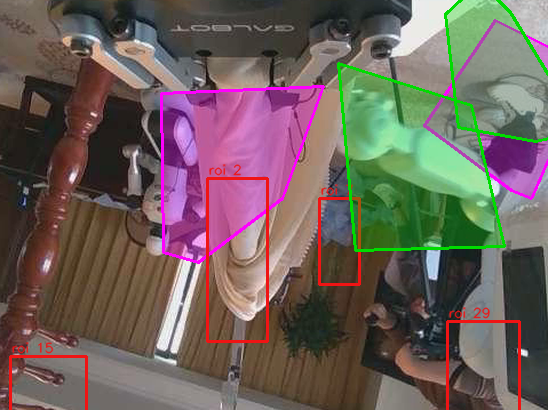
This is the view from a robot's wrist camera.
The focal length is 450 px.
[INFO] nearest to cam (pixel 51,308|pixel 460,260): pixel 460,260
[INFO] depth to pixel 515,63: 1.79 m
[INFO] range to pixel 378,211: 4.31 m
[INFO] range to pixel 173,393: 4.40 m
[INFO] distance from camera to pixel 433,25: 0.83 m
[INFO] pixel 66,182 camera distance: 1.06 m
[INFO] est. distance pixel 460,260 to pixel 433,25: 1.22 m
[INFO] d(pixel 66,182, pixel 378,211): 3.58 m
